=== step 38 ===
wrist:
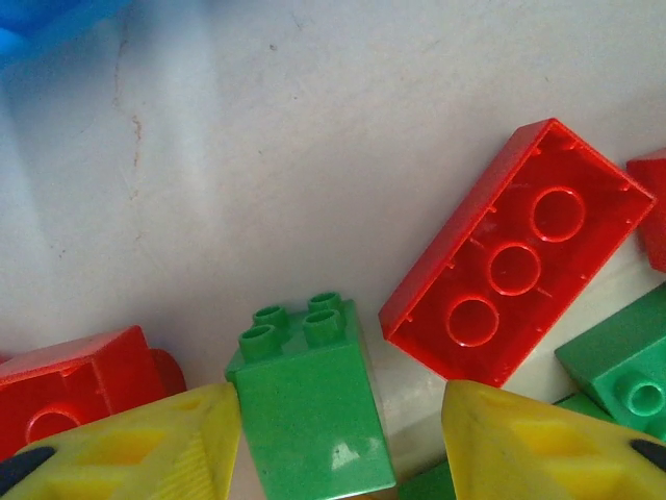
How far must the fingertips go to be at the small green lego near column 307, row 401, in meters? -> 0.009
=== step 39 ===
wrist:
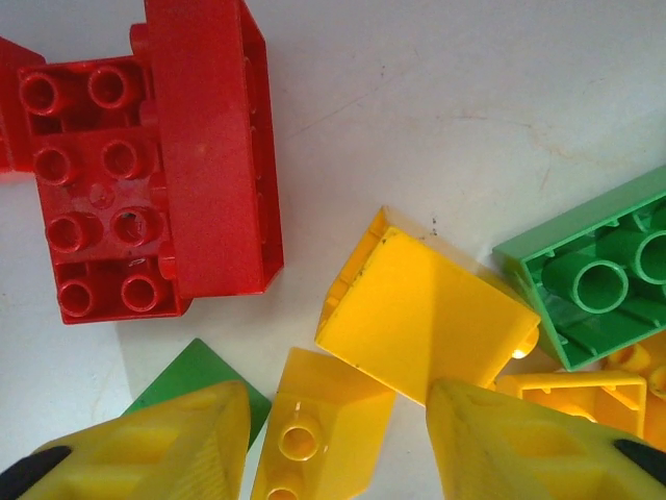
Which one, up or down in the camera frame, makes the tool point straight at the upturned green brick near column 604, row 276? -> up
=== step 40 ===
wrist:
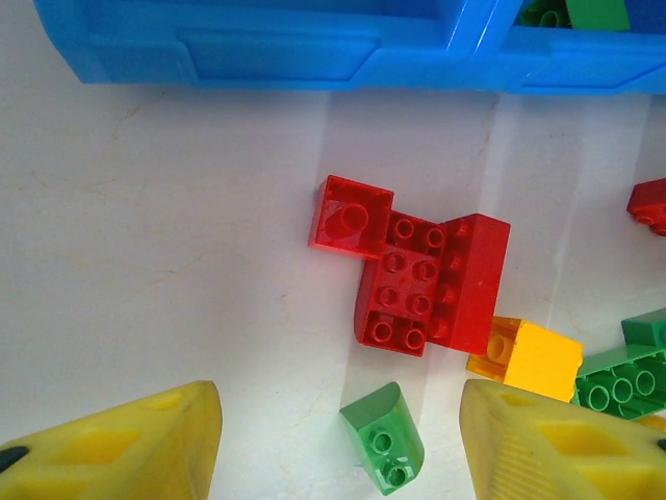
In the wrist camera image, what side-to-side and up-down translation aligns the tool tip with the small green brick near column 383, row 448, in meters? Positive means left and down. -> [-0.019, 0.077]
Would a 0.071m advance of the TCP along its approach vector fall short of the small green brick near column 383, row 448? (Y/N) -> N
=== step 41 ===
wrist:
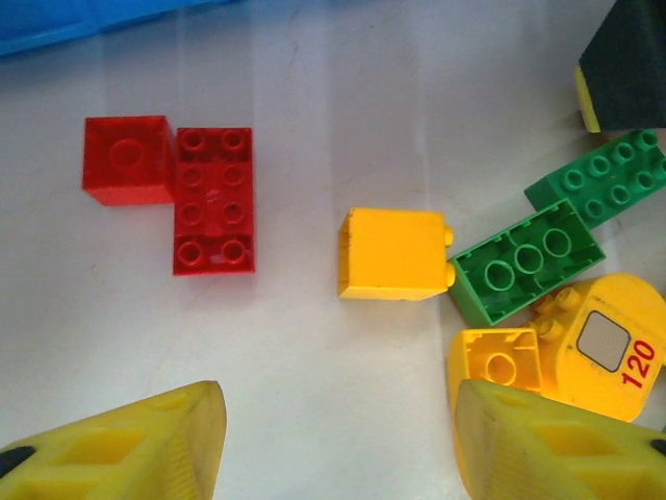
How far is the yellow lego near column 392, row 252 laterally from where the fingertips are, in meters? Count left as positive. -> -0.020
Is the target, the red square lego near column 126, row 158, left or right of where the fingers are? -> left
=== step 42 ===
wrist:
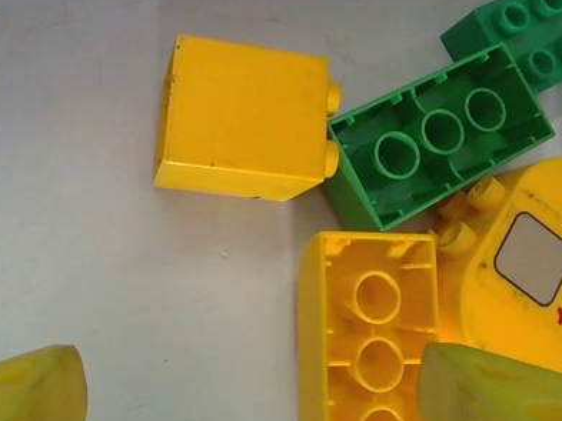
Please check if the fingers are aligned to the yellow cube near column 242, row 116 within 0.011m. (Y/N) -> N
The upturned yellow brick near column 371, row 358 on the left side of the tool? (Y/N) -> N
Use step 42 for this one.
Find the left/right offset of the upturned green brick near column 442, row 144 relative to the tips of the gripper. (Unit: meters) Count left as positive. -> -0.054
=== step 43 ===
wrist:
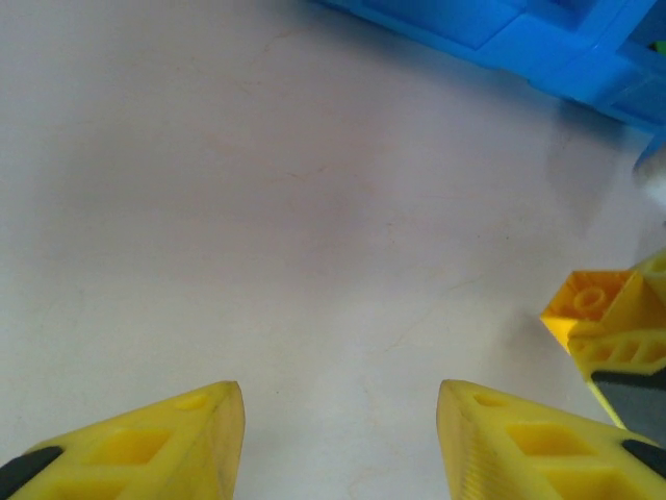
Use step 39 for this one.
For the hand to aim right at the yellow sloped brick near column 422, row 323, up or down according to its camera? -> up
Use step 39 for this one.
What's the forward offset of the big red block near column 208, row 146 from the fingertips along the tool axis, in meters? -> 0.016
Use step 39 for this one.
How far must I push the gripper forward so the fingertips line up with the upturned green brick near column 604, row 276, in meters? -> 0.018
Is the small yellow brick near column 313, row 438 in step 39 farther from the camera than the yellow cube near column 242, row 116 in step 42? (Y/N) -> N
